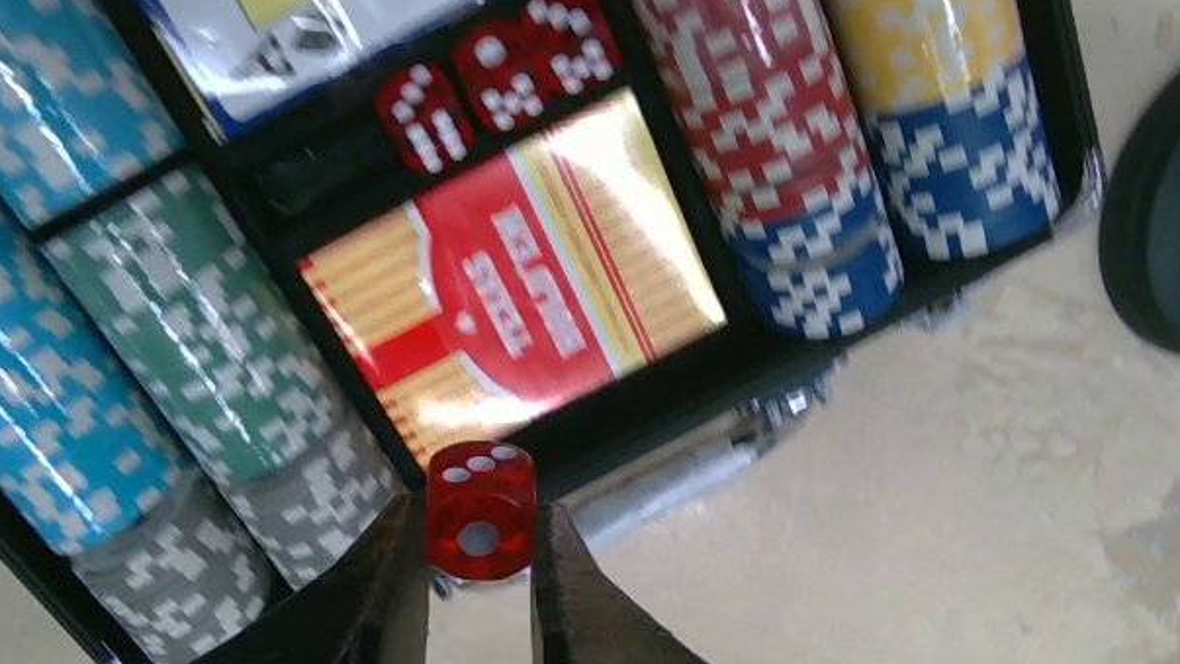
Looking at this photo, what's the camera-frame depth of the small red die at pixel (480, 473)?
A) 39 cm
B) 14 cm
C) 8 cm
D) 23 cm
B
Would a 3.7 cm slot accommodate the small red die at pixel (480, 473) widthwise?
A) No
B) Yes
B
